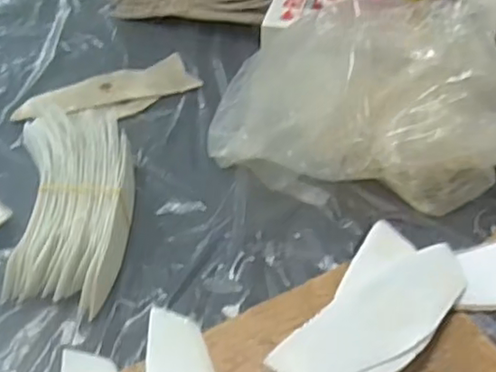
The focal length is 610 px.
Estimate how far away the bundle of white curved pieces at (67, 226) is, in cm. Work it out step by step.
Endpoints: (109, 111), (82, 311)
Real size ≈ 15.3 cm
Size in the image = √((109 − 82)² + (311 − 111)²) = 202 px
Distance = focal length × real size ÷ size in the image = 610 × 15.3 ÷ 202 = 46.2 cm
